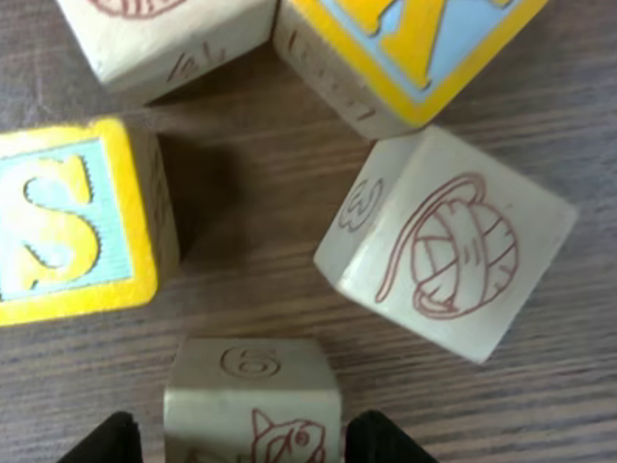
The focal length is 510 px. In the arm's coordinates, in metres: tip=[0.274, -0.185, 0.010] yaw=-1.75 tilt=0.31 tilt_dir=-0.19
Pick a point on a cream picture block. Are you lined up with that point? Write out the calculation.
Cream picture block: pixel (446, 256)
Spot straight below the gripper: (247, 439)
Error right in the image ≈ 0.031 m
Error up in the image ≈ 0.037 m
Image right, in the arm's axes = (cos(yaw), sin(yaw)) = (cos(-1.75), sin(-1.75)) = (-0.178, -0.984)
Image up, in the arm's axes = (-sin(yaw), cos(yaw)) = (0.984, -0.178)
Move = error right × image right + error up × image up = 0.031 × (-0.178, -0.984) + 0.037 × (0.984, -0.178) = (0.031, -0.037) m
New position = tip + move = (0.274, -0.185) + (0.031, -0.037) = (0.305, -0.222) m
Distance to move = √(0.031² + (-0.037)²) = 0.048 m
Lined up (within 0.02 m)? 0.048 ≥ 0.02, so no
